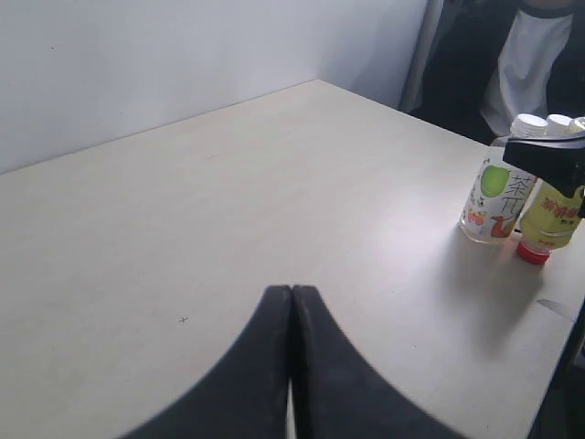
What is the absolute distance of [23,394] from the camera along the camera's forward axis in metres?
0.391

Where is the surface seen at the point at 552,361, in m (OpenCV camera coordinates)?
(0.275, 0.171, 0.477)

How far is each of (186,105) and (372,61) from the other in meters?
0.663

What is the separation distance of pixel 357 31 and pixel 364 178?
1.964ft

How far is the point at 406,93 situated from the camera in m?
1.514

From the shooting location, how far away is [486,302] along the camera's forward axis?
539 mm

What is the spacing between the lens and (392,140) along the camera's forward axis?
0.878m

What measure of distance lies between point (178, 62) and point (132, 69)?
0.092 meters

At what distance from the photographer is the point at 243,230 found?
604 millimetres

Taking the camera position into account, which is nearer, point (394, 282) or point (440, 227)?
point (394, 282)

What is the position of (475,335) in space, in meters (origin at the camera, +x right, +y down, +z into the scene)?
(0.202, 0.149, 0.496)

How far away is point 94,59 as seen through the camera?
684mm

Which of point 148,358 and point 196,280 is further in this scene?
point 196,280

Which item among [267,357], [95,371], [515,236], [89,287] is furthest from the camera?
[515,236]

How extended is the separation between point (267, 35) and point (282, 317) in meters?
0.918

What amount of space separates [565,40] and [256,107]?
63.8 cm

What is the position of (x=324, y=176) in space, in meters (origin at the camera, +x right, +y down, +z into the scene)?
(0.055, -0.038, 0.741)

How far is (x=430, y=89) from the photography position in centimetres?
127.8

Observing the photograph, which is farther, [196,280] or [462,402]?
[196,280]

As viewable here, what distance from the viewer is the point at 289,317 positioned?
0.097 m

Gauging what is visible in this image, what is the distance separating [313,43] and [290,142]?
14.02 inches

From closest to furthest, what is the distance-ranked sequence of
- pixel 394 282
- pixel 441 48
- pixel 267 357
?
pixel 267 357 → pixel 394 282 → pixel 441 48

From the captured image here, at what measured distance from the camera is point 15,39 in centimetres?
59.3
